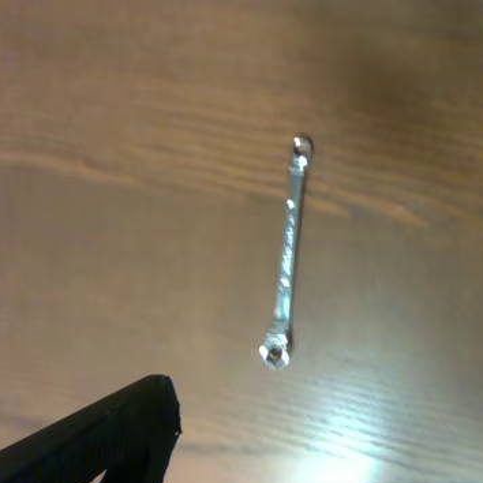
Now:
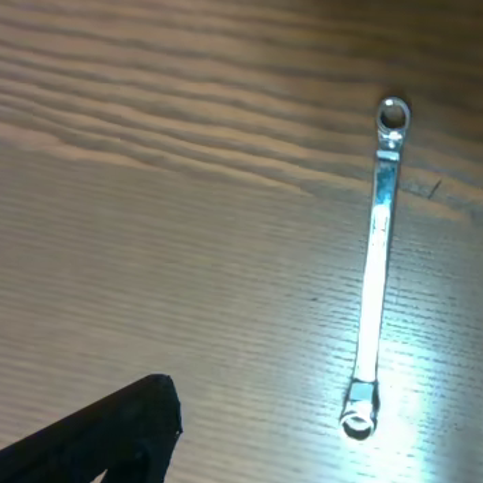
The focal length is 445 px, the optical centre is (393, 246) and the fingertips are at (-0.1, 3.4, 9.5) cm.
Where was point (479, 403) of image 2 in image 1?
[361, 340]
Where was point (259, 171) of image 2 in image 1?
[219, 186]
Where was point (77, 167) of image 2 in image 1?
[98, 186]
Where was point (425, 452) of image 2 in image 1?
[324, 379]
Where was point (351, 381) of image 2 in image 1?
[272, 321]
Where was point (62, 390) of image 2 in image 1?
[66, 343]
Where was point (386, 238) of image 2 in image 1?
[296, 229]
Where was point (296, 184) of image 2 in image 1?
[242, 194]
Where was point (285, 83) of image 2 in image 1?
[237, 131]
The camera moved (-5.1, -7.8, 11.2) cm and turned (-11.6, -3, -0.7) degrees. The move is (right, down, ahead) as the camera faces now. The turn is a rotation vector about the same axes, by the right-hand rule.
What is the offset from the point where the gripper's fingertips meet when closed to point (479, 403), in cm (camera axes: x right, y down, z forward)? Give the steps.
Match in image 1: (361, 340)
Lens distortion: small
Without the rotation = (361, 340) rotated by (11.6, 3, 0.7) degrees = (384, 248)
Parallax in y = 248 − 403 = -155 px
Pixels from centre = 248 − 246 = 2 px
Depth = (focal length × move down − pixels from centre × move ahead) ÷ parallax = (445 × (-7.8) − 2 × 11.2) ÷ (-155) = (-3471 − 22.4) ÷ (-155) = -3493.4 ÷ (-155) = 22.5 cm
Right of the camera = (x − centre x) × depth ÷ focal length = (479 − 393) × 22.5 ÷ 445 = 4.3 cm
Down from the camera = (y − centre y) × depth ÷ focal length = (403 − 246) × 22.5 ÷ 445 = 7.9 cm
From the fingertips = (right, down, depth) − fingertips = (4.3, 7.9, 22.5) − (-0.1, 3.4, 9.5) = (4.4, 4.5, 13.0) cm
Between the fingers? no
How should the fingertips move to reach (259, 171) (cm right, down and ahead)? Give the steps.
Match in image 1: (219, 186)
Lens distortion: small
Without the rotation = (219, 186) rotated by (11.6, 3, 0.7) degrees = (239, 90)
Parallax in y = 90 − 171 = -81 px
Pixels from centre = 90 − 246 = -156 px
Depth = (focal length × move down − pixels from centre × move ahead) ÷ parallax = (445 × (-7.8) − (-156) × 11.2) ÷ (-81) = (-3471 − (-1747.2)) ÷ (-81) = -1723.8 ÷ (-81) = 21.3 cm
Right of the camera = (x − centre x) × depth ÷ focal length = (259 − 393) × 21.3 ÷ 445 = -6.4 cm
Down from the camera = (y − centre y) × depth ÷ focal length = (171 − 246) × 21.3 ÷ 445 = -3.6 cm
From the fingertips = (right, down, depth) − fingertips = (-6.4, -3.6, 21.3) − (-0.1, 3.4, 9.5) = (-6.3, -7.0, 11.8) cm
Between the fingers? no
